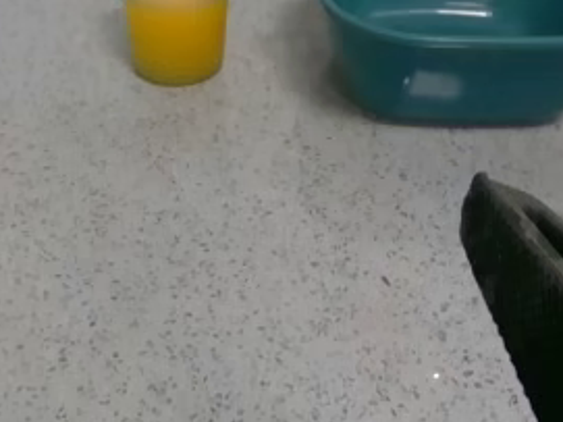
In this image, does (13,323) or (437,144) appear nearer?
(13,323)

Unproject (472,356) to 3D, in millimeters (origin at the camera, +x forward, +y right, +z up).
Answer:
(338, 89, -70)

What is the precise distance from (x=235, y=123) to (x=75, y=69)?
146 millimetres

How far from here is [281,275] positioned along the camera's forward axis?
1.204 ft

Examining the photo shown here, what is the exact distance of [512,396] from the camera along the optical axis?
0.323 metres

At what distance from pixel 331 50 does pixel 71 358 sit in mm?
341

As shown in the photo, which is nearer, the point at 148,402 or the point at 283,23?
the point at 148,402

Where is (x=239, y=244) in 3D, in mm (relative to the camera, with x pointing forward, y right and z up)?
(383, -25, -19)

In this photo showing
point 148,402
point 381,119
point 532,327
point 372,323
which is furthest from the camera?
point 381,119

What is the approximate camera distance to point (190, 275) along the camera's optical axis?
1.186 ft

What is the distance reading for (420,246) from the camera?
15.44 inches

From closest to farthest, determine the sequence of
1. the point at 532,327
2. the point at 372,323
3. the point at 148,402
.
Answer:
the point at 532,327
the point at 148,402
the point at 372,323

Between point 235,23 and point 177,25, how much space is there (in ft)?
0.403

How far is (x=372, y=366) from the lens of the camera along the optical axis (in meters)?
0.327

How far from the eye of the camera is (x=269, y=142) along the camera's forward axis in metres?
0.458

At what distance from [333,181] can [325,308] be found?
10.3cm

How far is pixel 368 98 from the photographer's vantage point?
0.462m

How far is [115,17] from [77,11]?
37mm

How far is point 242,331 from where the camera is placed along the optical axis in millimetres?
336

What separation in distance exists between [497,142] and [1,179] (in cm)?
32.5

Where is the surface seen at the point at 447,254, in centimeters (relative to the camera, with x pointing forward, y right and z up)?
(38.9, 8.9, -2.4)

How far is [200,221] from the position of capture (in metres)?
0.394

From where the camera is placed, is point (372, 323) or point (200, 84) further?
point (200, 84)
